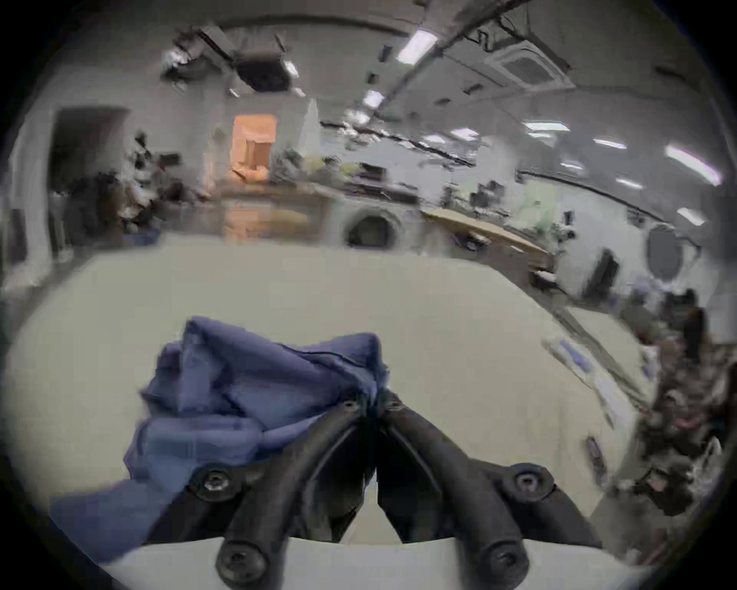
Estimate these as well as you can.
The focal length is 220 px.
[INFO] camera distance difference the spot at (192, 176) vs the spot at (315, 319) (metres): 3.27
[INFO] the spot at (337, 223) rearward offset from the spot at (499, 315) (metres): 0.69
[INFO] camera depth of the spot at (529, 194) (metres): 3.96
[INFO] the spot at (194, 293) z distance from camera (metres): 0.44
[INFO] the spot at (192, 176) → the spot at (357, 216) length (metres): 5.54
